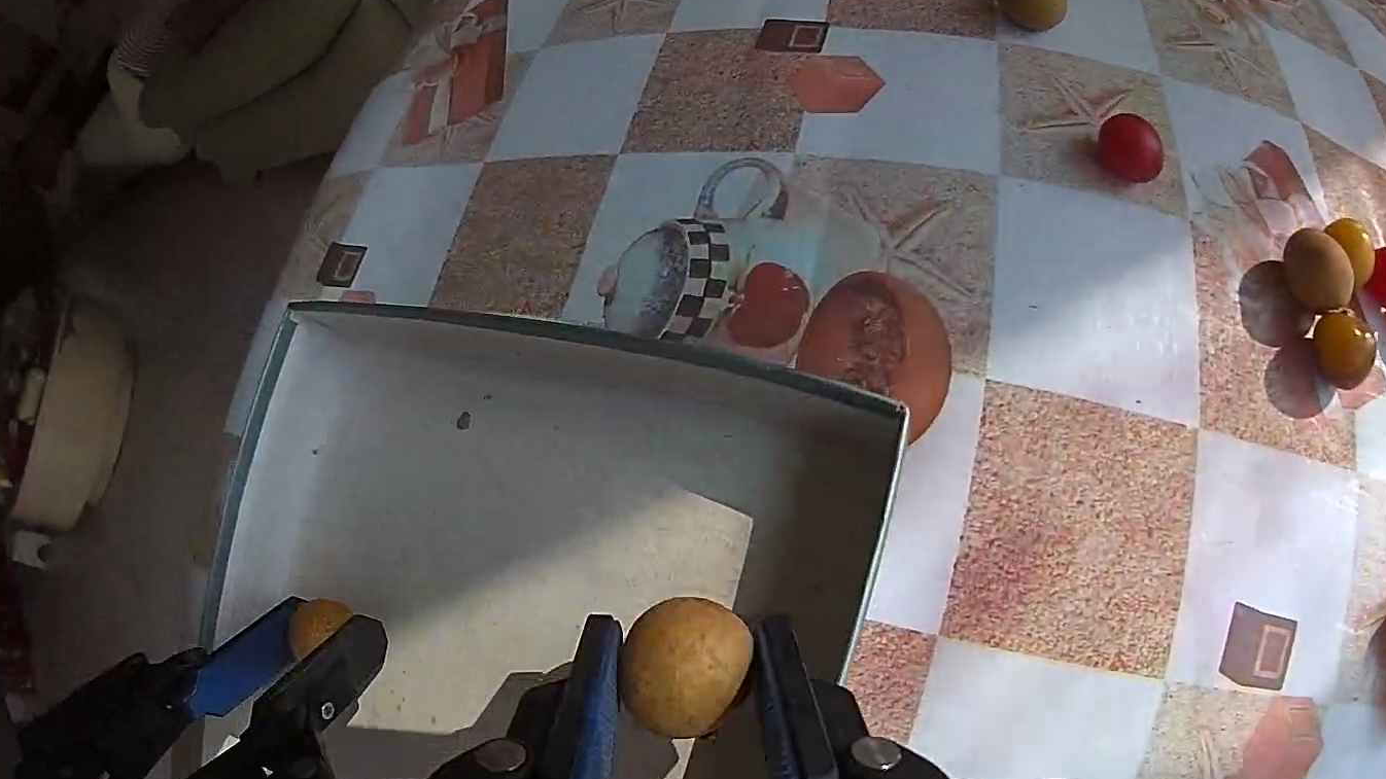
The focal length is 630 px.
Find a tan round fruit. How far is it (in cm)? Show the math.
Location: (685, 658)
Edges: (649, 730), (713, 602)
Apparent size = √((713 - 649)² + (730 - 602)²) = 143 px
Physical size ≈ 2.6 cm
Depth = focal length · physical size / apparent size = 630 · 2.6 / 143 = 11.5 cm
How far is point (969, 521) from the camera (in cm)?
14.4
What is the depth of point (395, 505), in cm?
19.8
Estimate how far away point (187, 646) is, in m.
0.23
